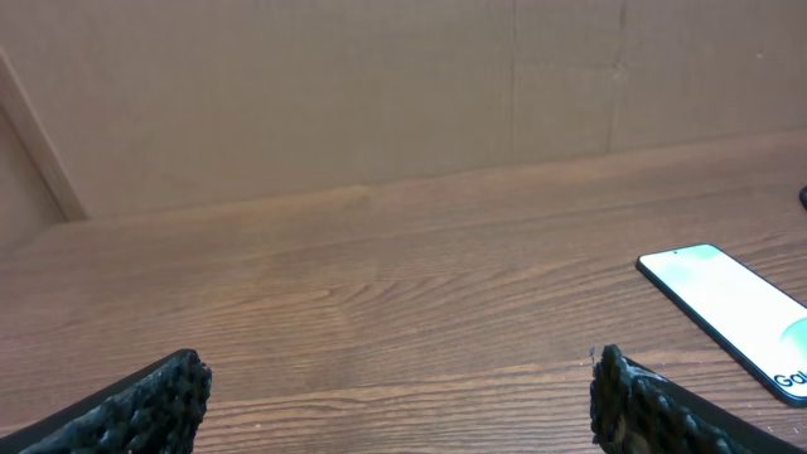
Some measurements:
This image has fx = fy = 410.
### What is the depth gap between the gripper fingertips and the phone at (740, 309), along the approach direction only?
about 18.0cm

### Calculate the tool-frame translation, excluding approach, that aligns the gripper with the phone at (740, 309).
right by 25.6cm, down by 11.9cm

